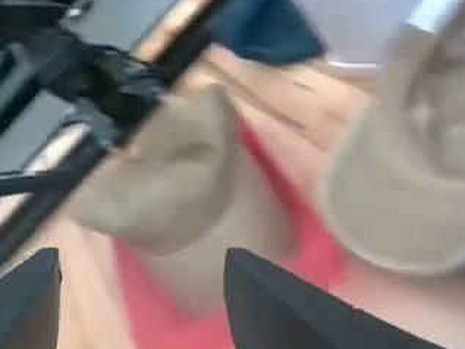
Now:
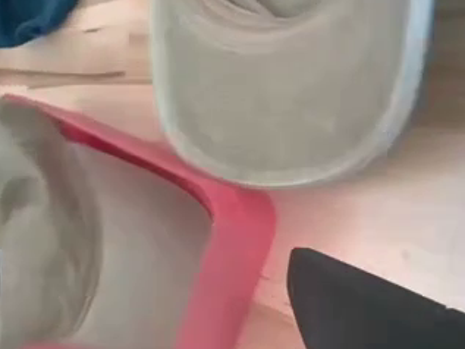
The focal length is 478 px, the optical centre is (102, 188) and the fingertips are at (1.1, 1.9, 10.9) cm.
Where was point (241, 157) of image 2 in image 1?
[351, 227]
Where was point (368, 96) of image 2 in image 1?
[450, 240]
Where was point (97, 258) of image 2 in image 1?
[214, 222]
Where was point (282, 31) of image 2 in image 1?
[432, 178]
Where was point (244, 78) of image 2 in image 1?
[388, 187]
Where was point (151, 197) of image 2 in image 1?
[273, 212]
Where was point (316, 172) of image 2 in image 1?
[392, 263]
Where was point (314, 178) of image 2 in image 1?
[388, 265]
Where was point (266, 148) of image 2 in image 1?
[371, 233]
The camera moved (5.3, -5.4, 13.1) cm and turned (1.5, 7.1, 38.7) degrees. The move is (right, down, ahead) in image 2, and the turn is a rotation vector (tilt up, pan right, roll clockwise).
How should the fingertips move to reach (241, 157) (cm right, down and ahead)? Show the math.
Match in image 1: (351, 227)
Lens distortion: small
Without the rotation = (351, 227) rotated by (-1.5, -7.1, -38.7) degrees = (259, 99)
Parallax in y = 99 - 157 = -58 px
Pixels from centre = 99 - 188 = -89 px
Depth = (focal length × move down - pixels from centre × move ahead) / parallax = (478 × (-5.4) - (-89) × 13.1) / (-58) = (-2581.2 - (-1165.9)) / (-58) = -1415.3 / (-58) = 24.4 cm
Right of the camera = (x - centre x) × depth / focal length = (241 - 102) × 24.4 / 478 = 7.1 cm
Down from the camera = (y - centre y) × depth / focal length = (157 - 188) × 24.4 / 478 = -1.6 cm
From the fingertips = (right, down, depth) - fingertips = (7.1, -1.6, 24.4) - (1.1, 1.9, 10.9) = (6.0, -3.5, 13.5) cm
Is that point where the fingertips would close? no
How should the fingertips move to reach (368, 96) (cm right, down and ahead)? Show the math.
Match in image 1: (450, 240)
Lens distortion: small
Without the rotation = (450, 240) rotated by (-1.5, -7.1, -38.7) degrees = (334, 54)
Parallax in y = 54 - 96 = -42 px
Pixels from centre = 54 - 188 = -134 px
Depth = (focal length × move down - pixels from centre × move ahead) / parallax = (478 × (-5.4) - (-134) × 13.1) / (-42) = (-2581.2 - (-1755.4)) / (-42) = -825.8 / (-42) = 19.7 cm
Right of the camera ≈ 11.1 cm
Down from the camera ≈ -3.8 cm
From the fingertips = (right, down, depth) - fingertips = (11.1, -3.8, 19.7) - (1.1, 1.9, 10.9) = (10.0, -5.7, 8.8) cm
Is that point where the fingertips would close? no
